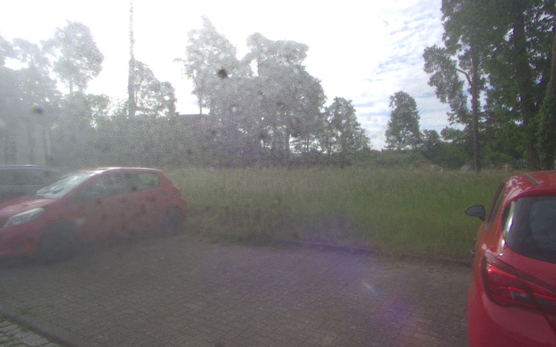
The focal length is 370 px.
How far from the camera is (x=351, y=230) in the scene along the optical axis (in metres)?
7.17

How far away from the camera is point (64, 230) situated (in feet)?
19.7

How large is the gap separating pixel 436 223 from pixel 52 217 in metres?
6.46

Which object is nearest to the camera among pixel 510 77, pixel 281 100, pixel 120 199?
pixel 120 199

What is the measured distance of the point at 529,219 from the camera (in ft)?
7.18

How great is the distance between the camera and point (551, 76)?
2083 cm

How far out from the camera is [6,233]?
5519mm

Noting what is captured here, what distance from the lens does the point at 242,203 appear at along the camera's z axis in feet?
29.7

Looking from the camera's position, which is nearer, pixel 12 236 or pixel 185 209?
pixel 12 236

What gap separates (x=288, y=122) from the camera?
52.8 m

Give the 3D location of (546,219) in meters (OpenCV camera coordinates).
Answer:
(1.67, 0.28, 2.36)

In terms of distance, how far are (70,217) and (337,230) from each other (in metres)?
4.74

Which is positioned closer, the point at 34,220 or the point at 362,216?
the point at 34,220

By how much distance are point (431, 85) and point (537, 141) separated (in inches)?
821

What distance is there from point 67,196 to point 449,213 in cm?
691

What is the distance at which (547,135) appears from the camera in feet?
66.7

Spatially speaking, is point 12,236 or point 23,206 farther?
point 23,206

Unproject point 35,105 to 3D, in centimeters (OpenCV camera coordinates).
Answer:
(-4833, -1295, 7103)

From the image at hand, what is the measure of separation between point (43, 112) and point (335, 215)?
74279 mm

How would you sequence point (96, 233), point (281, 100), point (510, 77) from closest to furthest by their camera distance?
point (96, 233) < point (510, 77) < point (281, 100)

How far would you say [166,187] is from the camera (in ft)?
26.2

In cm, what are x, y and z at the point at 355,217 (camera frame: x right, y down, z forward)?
(158, 88, 766)

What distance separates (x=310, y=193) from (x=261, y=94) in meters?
45.7
